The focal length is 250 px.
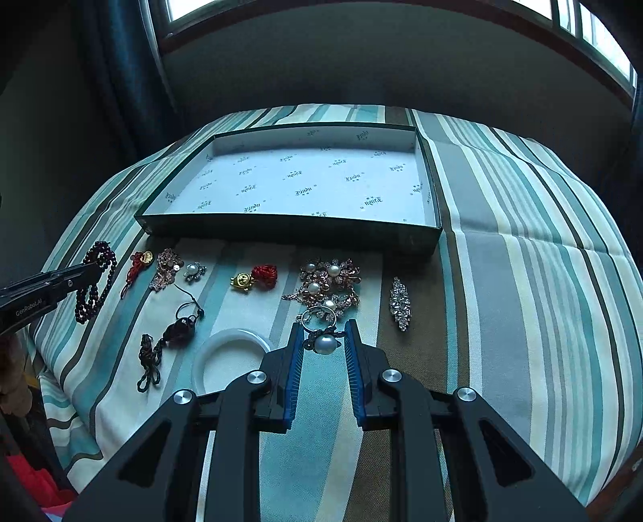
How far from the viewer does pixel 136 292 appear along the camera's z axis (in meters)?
0.21

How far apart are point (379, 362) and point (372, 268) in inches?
4.58

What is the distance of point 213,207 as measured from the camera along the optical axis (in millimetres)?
268

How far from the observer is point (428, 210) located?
0.688 ft

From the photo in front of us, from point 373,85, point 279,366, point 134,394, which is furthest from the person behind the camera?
point 373,85

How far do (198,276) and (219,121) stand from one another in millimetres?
600

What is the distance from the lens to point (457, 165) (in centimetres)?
28.3

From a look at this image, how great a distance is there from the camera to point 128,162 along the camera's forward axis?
2.180 feet

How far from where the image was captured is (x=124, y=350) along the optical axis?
167 millimetres

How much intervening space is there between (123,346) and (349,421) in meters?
0.21

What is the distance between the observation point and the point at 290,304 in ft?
0.61

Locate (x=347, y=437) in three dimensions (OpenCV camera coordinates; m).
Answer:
(0.015, 0.102, 0.124)

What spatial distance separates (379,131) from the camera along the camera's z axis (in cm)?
30.1

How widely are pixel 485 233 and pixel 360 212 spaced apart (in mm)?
129

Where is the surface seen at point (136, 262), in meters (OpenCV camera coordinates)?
(-0.213, -0.008, 0.221)

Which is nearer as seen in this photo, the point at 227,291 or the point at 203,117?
the point at 227,291

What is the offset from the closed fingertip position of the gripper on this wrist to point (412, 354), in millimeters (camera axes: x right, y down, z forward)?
(58, 21, 21)

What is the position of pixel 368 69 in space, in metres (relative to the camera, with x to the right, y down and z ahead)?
(0.143, -0.632, 0.576)

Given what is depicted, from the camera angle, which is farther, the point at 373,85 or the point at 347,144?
the point at 373,85

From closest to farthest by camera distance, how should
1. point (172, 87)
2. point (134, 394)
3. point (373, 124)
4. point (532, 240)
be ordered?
point (134, 394) < point (532, 240) < point (373, 124) < point (172, 87)

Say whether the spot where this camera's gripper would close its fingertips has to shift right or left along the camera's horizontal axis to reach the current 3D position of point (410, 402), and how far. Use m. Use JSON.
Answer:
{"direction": "right", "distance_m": 0.025}

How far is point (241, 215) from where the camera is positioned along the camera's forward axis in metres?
0.20

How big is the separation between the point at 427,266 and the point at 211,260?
195 millimetres

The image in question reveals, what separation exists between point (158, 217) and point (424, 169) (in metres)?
0.30

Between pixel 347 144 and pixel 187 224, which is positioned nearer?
pixel 187 224

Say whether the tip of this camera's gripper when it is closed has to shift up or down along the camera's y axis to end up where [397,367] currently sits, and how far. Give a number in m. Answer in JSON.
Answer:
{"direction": "down", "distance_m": 0.028}

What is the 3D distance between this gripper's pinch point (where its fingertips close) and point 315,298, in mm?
52
